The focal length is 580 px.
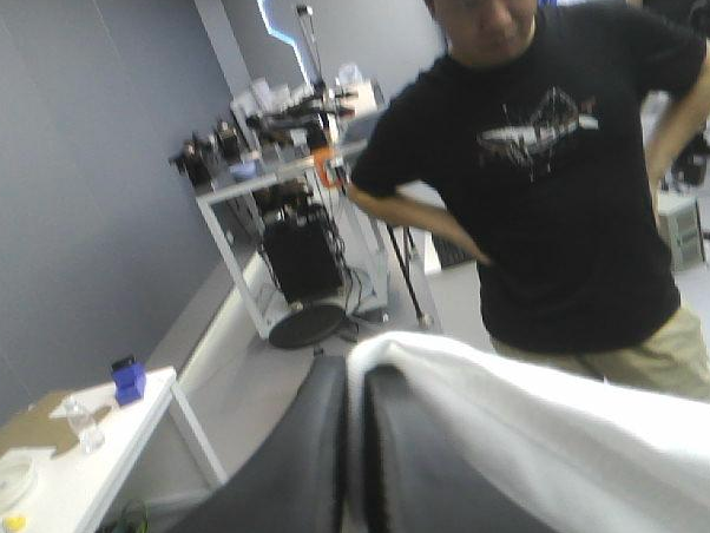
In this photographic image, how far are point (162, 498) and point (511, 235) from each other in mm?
1709

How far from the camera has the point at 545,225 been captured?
88.1 centimetres

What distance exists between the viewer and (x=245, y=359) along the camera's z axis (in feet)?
9.713

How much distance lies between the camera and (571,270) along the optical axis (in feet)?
3.031

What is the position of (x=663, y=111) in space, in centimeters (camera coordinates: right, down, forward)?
(47.3, -23.9, 89.6)

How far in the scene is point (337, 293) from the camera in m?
3.050

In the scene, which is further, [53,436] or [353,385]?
[53,436]

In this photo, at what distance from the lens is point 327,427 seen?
89 millimetres

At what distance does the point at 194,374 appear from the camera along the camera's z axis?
9.850 ft

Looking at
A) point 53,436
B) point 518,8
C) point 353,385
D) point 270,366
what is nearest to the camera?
point 353,385

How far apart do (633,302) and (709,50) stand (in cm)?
38.8

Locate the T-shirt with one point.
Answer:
(547, 448)

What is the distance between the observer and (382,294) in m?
2.910

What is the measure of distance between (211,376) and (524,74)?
2.461m

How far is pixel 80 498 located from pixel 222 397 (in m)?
1.508

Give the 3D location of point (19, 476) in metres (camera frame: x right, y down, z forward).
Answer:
(-0.719, 0.451, 1.281)

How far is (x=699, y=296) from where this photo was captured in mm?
2145

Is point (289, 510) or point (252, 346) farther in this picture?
point (252, 346)
